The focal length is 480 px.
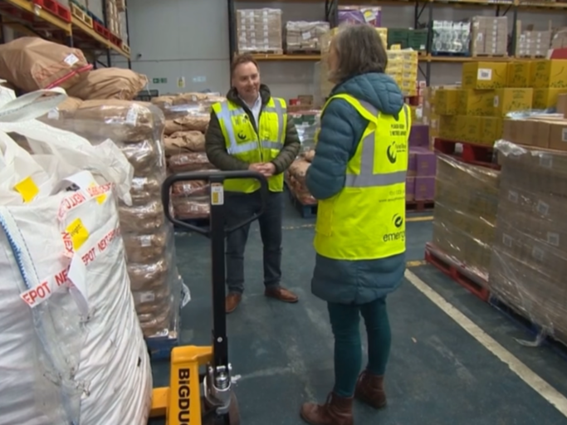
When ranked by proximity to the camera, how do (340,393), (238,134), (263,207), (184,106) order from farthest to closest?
1. (184,106)
2. (238,134)
3. (340,393)
4. (263,207)

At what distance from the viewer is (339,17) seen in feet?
30.0

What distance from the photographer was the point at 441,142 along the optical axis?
14.0 feet

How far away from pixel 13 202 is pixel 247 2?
939 centimetres

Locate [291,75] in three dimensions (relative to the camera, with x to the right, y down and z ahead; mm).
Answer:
(174, -2913, 10134)

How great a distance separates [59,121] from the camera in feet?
8.05

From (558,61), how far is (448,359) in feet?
7.48

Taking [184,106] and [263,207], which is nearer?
[263,207]

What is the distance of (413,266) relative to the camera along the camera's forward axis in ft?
14.1

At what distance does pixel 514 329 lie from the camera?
3206mm

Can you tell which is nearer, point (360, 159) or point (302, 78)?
point (360, 159)

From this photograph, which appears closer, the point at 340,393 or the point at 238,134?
the point at 340,393

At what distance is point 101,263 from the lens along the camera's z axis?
53.4 inches

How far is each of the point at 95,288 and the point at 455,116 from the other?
3507 millimetres

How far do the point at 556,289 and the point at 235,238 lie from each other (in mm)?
2044

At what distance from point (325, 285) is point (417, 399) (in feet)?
3.11

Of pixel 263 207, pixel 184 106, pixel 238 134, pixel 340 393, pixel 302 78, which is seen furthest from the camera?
pixel 302 78

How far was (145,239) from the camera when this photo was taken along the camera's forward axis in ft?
8.89

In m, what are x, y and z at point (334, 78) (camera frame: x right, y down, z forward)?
(0.21, -0.56, 2.01)

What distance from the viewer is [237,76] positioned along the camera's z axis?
10.3 feet

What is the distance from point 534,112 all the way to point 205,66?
7596 millimetres

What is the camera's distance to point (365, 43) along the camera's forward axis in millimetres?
1906

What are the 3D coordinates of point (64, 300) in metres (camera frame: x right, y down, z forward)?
(-0.53, 0.21, 1.14)
